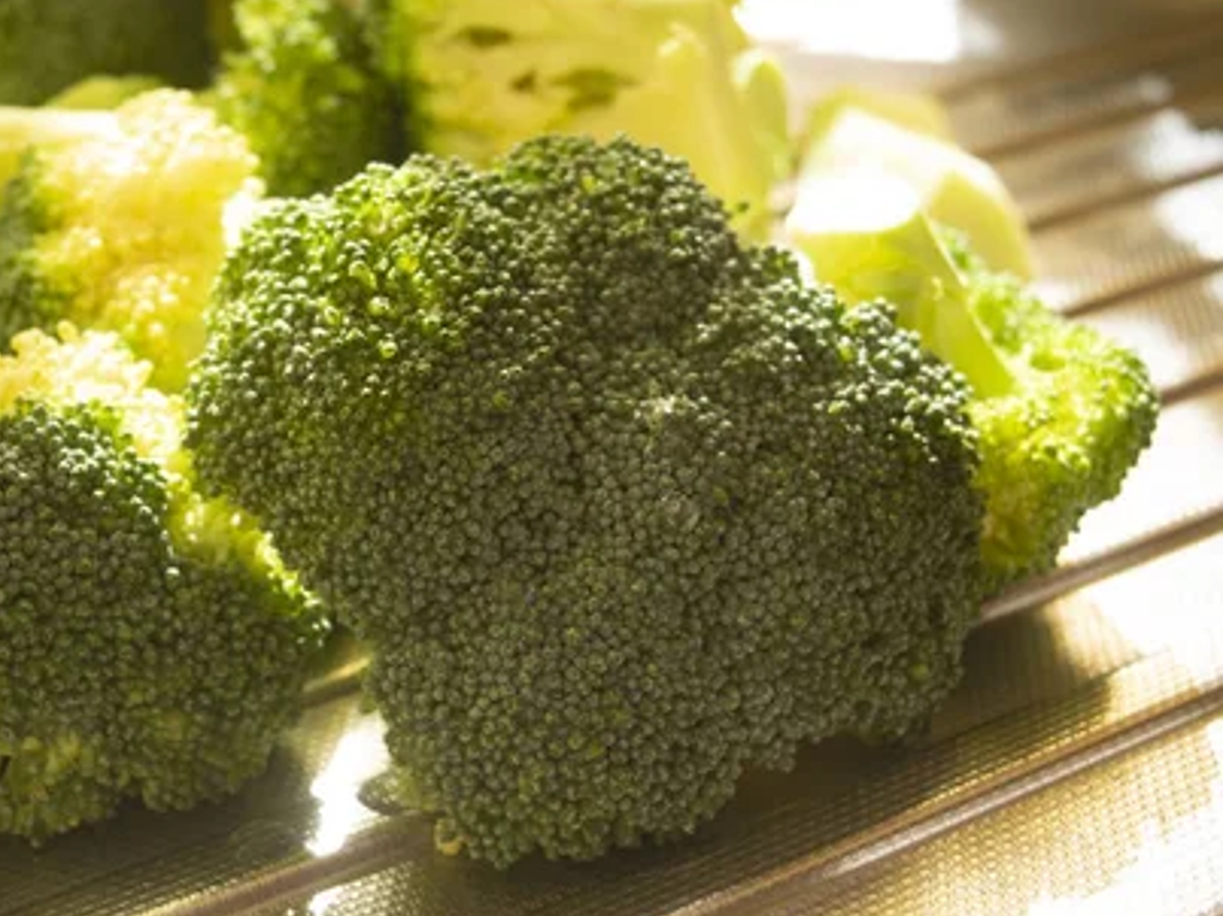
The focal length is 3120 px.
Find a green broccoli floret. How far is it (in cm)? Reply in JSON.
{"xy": [590, 486], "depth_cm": 29.7}
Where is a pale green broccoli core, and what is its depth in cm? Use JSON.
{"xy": [590, 56], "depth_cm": 35.1}
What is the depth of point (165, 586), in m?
0.30
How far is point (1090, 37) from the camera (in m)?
0.44
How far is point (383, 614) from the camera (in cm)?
29.9
